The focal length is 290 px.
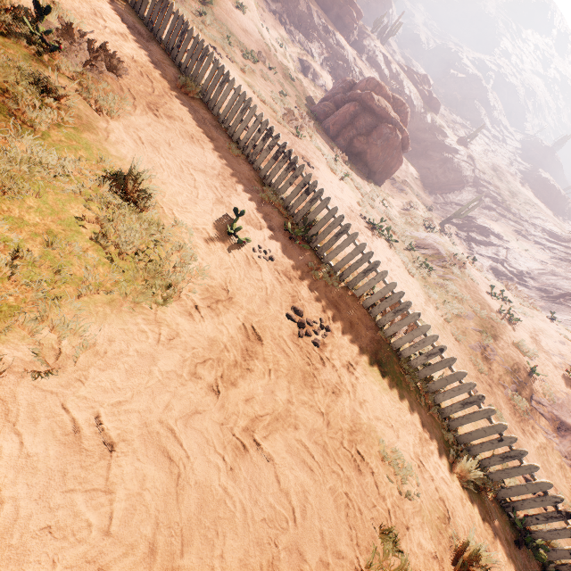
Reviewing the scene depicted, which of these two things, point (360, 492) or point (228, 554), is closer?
point (228, 554)

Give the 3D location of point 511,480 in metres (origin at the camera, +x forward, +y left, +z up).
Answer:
(5.62, -4.45, -3.84)

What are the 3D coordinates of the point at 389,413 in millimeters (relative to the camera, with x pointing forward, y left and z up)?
(4383, -1596, -1965)

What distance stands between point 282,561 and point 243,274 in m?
3.21

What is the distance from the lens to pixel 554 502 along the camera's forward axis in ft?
15.1

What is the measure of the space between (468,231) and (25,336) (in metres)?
41.8

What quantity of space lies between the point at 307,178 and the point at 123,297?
16.1 feet

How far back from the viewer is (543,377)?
10.4 m

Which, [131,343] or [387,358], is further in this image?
[387,358]

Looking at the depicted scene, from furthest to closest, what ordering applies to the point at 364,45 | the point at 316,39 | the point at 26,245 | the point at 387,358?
the point at 364,45 → the point at 316,39 → the point at 387,358 → the point at 26,245

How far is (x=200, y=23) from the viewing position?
12906mm

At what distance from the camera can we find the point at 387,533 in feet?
9.53

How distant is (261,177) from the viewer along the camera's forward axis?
707 centimetres

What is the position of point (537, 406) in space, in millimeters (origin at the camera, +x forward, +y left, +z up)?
(9570, -8449, -4052)

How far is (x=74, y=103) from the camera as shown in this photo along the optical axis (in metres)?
3.98

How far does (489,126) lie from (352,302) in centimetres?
8423

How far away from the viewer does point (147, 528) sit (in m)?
1.92

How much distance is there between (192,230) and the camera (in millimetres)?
4109

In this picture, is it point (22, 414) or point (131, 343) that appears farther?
point (131, 343)

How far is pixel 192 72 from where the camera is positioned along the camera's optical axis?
8250 millimetres

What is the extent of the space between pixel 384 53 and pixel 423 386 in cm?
5825

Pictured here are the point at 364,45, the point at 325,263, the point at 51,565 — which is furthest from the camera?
the point at 364,45

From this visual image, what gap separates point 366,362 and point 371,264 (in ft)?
6.61
